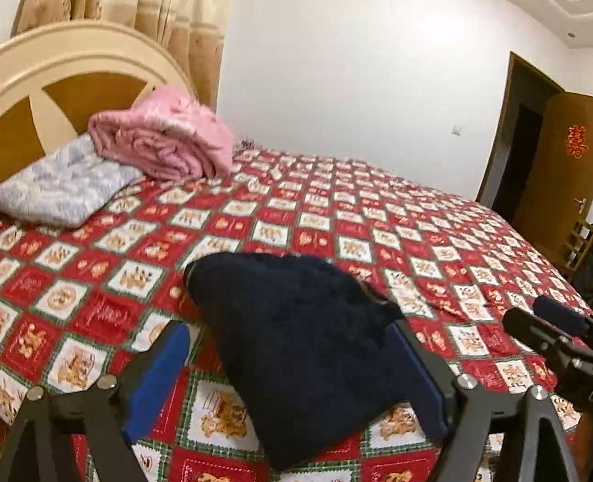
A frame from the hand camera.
Query: Which object has the greater depth, the spot at pixel [241, 390] or the folded pink blanket seen at [164, 141]?
Result: the folded pink blanket seen at [164, 141]
Query: Guess how far the folded dark navy knit garment seen at [298, 344] is from the lens.
Result: 28.2 cm
Query: At what distance from the camera does the red patchwork cover seen at [386, 228] appear?
Result: 77.5 cm
Query: What's the distance to the pale floral pillow seen at [58, 182] from the camera position?
Result: 53.7 cm
Query: Compute the depth of the spot at pixel [331, 358] in camera coordinates.
Result: 27.6 cm
